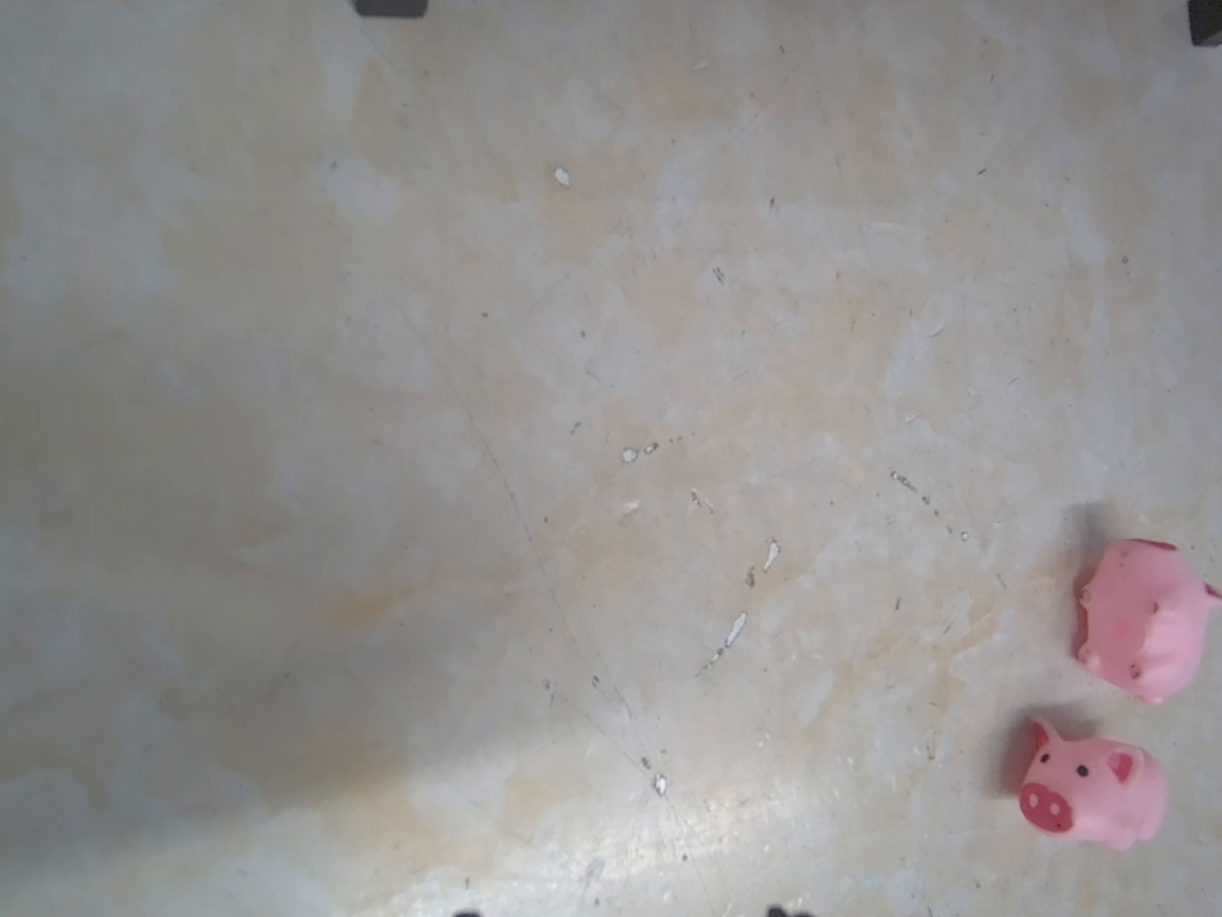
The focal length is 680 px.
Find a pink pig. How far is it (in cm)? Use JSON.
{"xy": [1097, 784], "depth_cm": 19.3}
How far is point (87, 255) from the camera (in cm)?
12.8
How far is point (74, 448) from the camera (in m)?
0.128
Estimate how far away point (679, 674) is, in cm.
17.4
